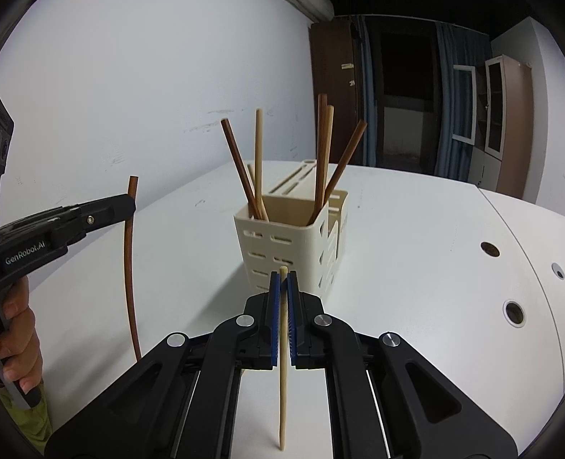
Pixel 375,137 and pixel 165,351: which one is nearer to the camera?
pixel 165,351
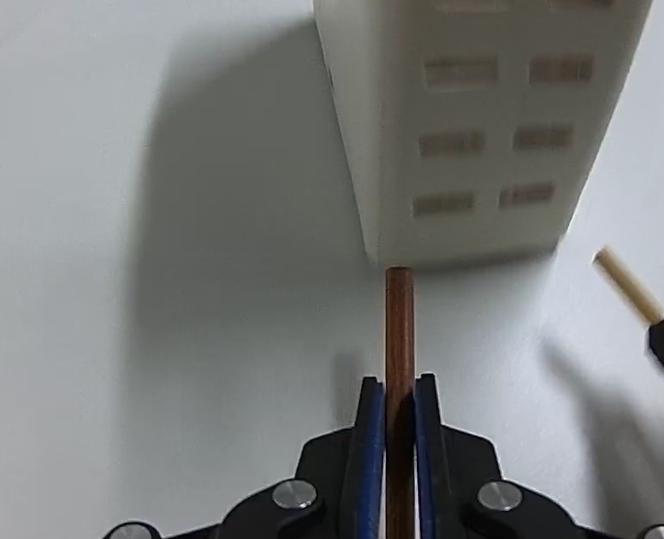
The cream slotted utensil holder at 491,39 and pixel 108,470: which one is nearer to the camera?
the cream slotted utensil holder at 491,39
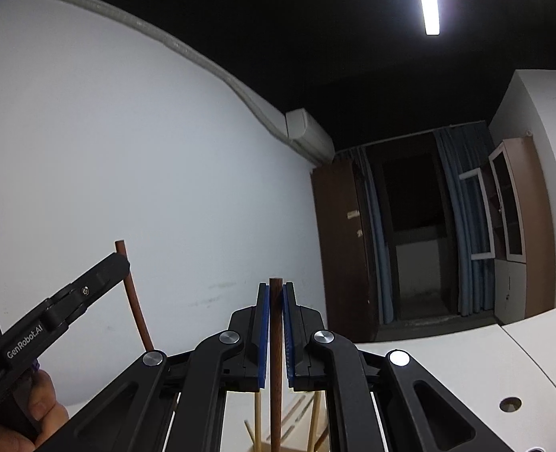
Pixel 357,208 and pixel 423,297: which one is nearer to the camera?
pixel 357,208
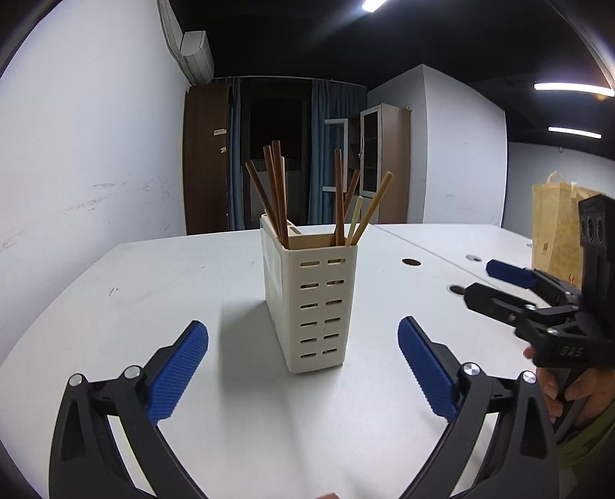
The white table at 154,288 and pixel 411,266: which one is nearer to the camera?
the white table at 154,288
